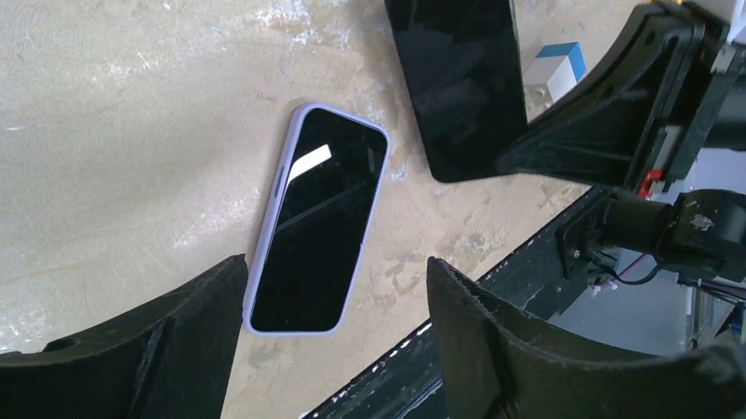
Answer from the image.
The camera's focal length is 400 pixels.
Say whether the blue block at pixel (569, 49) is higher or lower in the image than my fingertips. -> higher
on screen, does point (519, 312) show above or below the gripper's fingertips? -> below
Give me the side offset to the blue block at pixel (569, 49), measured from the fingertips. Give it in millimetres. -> 197 millimetres right
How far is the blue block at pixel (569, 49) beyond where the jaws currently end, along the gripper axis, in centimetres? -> roughly 25.3 centimetres
